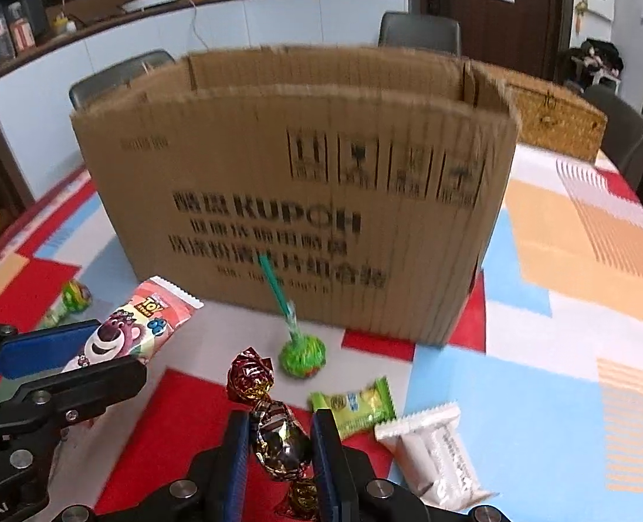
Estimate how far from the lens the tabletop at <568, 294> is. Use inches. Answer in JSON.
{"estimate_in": 10.0}

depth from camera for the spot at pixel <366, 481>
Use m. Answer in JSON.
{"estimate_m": 0.075}

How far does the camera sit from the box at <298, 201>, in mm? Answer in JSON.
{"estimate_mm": 168}

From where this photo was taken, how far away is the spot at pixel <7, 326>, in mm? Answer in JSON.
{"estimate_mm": 101}

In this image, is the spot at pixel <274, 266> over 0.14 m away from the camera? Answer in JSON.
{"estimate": true}

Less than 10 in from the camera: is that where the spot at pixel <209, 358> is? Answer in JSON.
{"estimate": true}

